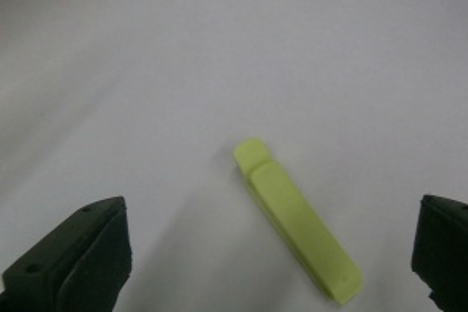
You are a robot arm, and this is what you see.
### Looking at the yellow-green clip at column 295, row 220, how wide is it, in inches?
Best guess: 0.6 inches.

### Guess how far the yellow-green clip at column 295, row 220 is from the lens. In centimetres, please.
I'd say 12.5 centimetres.

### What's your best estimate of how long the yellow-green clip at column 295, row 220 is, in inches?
Somewhere around 2.7 inches.

